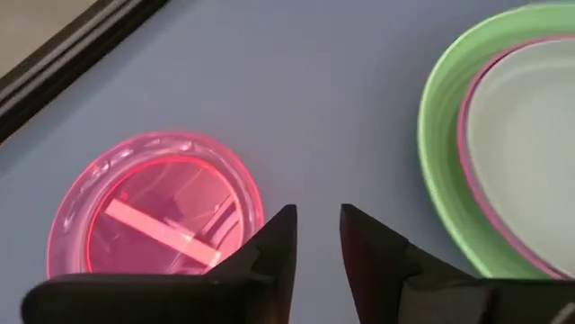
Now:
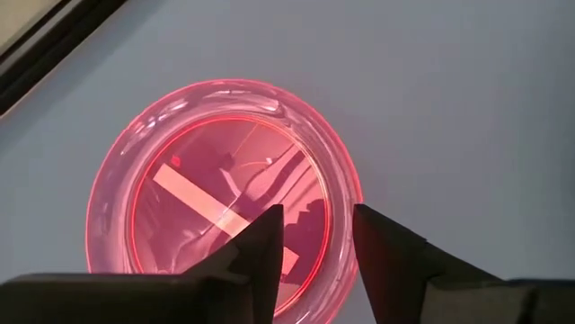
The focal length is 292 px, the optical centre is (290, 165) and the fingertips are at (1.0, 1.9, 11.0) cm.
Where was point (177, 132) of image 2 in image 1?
[126, 173]
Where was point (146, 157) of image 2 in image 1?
[101, 192]
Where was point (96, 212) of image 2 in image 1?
[58, 234]
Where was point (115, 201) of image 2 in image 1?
[74, 226]
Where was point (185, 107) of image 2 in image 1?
[131, 154]
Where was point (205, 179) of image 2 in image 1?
[152, 210]
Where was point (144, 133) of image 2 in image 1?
[99, 174]
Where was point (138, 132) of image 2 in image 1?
[95, 173]
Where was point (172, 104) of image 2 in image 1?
[121, 152]
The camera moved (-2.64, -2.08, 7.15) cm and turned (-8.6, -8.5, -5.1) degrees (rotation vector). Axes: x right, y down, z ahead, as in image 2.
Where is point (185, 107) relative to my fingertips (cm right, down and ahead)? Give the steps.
In image 1: (131, 154)
Lens distortion: small
With the camera's turn undone = (131, 154) rotated by (8.6, 8.5, 5.1) degrees = (184, 100)
Shift in y = 100 − 107 = -7 px, too small to triangulate
Estimated depth ≈ 18.1 cm
Right of the camera = (x − centre x) × depth ÷ focal length = (185 − 290) × 18.1 ÷ 292 = -6.5 cm
Down from the camera = (y − centre y) × depth ÷ focal length = (107 − 165) × 18.1 ÷ 292 = -3.6 cm
From the fingertips = (right, down, depth) − fingertips = (-6.5, -3.6, 18.1) − (1.0, 1.9, 11.0) = (-7.5, -5.5, 7.1) cm
Between the fingers? no
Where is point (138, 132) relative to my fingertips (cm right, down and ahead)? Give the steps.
In image 1: (95, 173)
Lens distortion: small, but the point shifts too little to triangulate reliably
Estimated depth ≈ 17.9 cm
Right of the camera = (x − centre x) × depth ÷ focal length = (138 − 290) × 17.9 ÷ 292 = -9.3 cm
Down from the camera = (y − centre y) × depth ÷ focal length = (132 − 165) × 17.9 ÷ 292 = -2.0 cm
From the fingertips = (right, down, depth) − fingertips = (-9.3, -2.0, 17.9) − (1.0, 1.9, 11.0) = (-10.3, -3.9, 6.9) cm
Between the fingers? no
